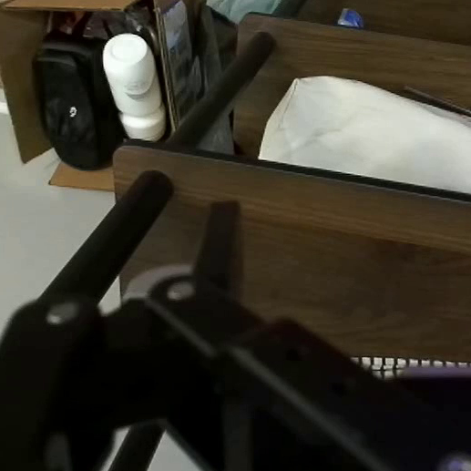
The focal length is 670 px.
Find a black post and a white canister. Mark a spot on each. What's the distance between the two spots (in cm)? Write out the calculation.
Black post: at (89, 274), depth ≈ 40.0 cm
White canister: at (129, 66), depth ≈ 99.8 cm
Gap in the image plane ≈ 25.0 cm
Depth gap = 99.8 - 40.0 = 59.8 cm
Straight-line distance = √(gap in the image plane² + depth gap²) = √(25.0² + 59.8²) = 64.8 cm
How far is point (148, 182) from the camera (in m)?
0.477
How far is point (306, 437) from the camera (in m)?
0.082
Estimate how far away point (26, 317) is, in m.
0.106
